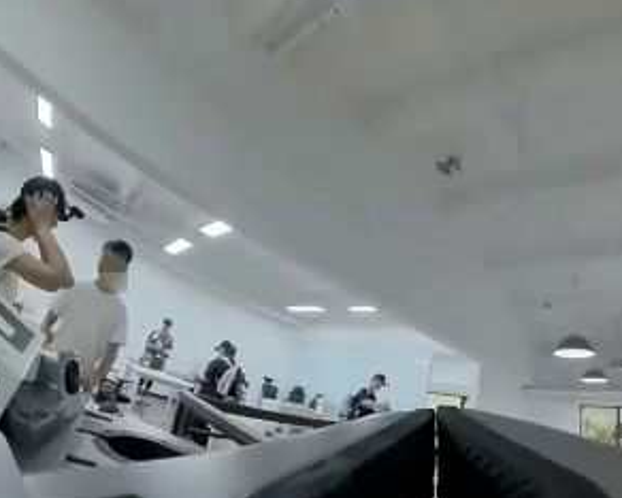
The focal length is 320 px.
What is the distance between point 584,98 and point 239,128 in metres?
2.817

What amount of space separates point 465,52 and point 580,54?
2.897 feet

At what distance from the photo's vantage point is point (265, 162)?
105.85 inches

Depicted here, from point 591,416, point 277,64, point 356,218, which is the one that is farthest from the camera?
point 591,416

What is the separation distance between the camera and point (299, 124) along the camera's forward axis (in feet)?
9.270

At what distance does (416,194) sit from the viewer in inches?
143.11

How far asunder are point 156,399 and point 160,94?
20.803 ft

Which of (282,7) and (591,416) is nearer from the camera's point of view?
(282,7)

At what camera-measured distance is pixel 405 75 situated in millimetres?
2452

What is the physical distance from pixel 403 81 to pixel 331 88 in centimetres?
71.5

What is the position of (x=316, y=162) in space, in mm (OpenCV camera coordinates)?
(26, -771, 2930)

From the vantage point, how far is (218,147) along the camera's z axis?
8.103 ft

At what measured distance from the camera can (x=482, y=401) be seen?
4.863 meters

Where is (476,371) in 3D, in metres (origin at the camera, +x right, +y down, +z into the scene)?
(2.861, 2.294, 5.088)

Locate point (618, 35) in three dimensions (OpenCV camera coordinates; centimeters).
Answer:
(193.8, -156.6, 128.0)

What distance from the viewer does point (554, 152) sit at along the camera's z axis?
7.989ft

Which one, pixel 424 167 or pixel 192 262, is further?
pixel 192 262

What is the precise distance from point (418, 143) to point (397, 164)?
0.405 metres

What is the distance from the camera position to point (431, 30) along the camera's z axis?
200.6 centimetres

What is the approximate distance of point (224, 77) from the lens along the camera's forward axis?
8.108ft

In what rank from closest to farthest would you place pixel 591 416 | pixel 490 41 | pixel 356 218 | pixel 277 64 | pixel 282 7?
pixel 490 41
pixel 282 7
pixel 277 64
pixel 356 218
pixel 591 416

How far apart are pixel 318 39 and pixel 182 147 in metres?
1.367

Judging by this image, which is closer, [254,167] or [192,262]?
[254,167]
